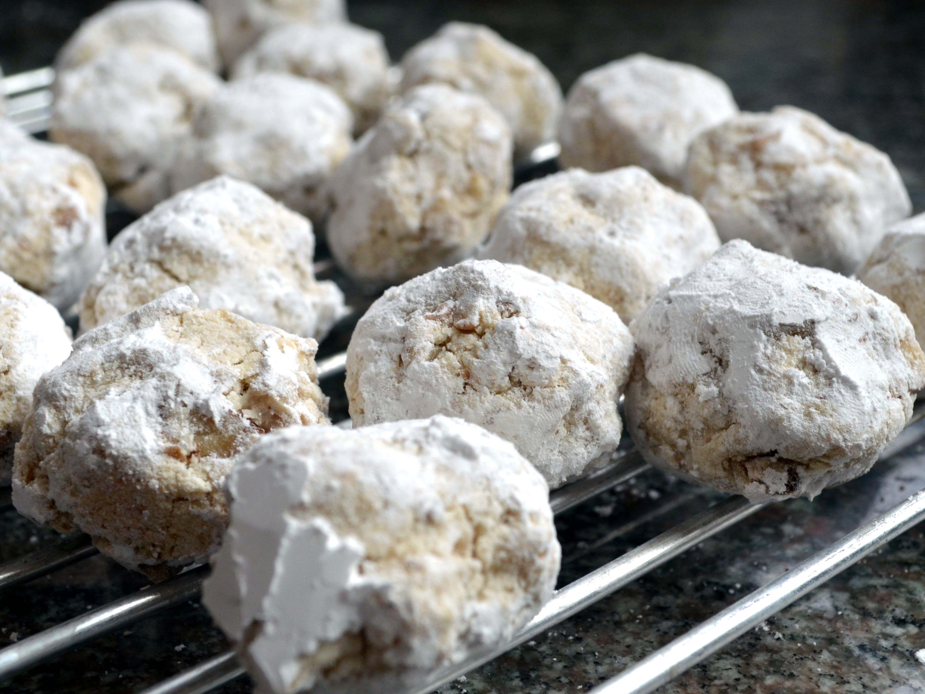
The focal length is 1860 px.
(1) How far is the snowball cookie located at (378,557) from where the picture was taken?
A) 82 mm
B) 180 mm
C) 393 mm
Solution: B) 180 mm
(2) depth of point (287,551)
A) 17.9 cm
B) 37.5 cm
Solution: A) 17.9 cm
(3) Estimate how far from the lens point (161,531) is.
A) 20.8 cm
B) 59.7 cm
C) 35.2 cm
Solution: A) 20.8 cm
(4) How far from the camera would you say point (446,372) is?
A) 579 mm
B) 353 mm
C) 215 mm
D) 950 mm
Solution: C) 215 mm
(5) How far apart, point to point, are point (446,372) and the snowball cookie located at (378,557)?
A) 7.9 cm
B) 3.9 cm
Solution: B) 3.9 cm
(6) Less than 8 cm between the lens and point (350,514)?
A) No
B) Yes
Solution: A) No
